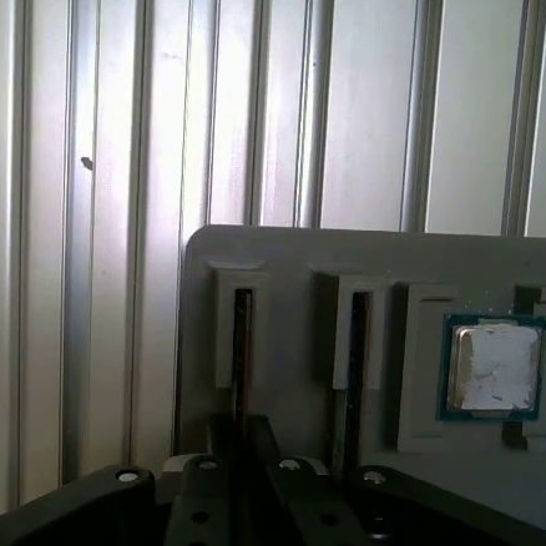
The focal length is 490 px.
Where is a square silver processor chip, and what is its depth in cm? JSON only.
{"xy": [495, 355], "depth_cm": 16.3}
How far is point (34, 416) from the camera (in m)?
0.175
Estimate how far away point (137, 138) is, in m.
0.169
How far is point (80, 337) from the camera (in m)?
0.174
